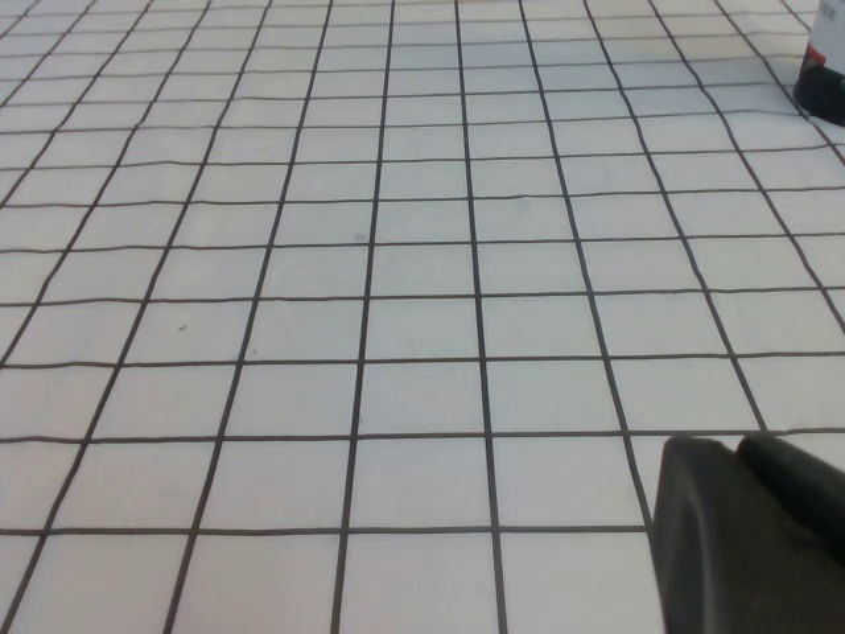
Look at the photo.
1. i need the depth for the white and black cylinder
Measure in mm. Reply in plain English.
About 448 mm from the camera.
